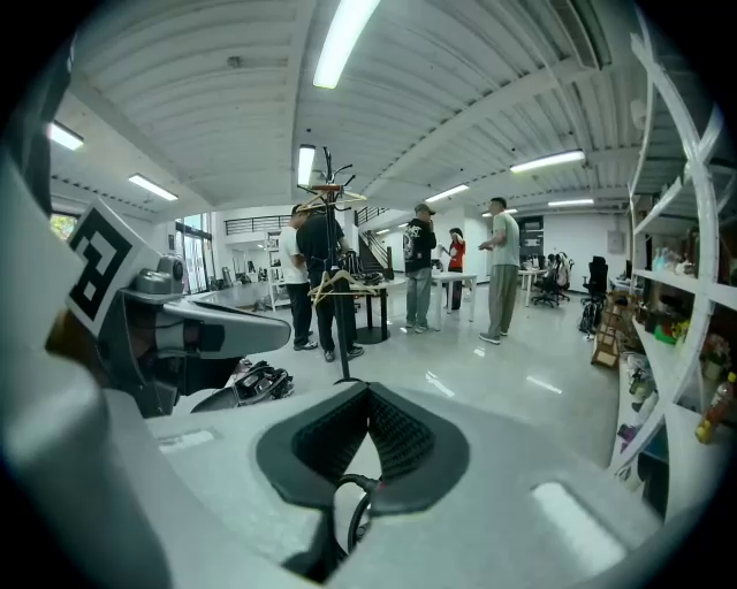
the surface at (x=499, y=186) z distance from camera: 3.33 m.
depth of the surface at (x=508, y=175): 2.72 m.
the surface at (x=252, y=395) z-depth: 1.13 m.
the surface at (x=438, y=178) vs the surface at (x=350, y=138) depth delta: 1.34 m.
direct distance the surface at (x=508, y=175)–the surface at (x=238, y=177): 5.51 m.
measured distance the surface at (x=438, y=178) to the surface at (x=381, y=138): 1.92 m.
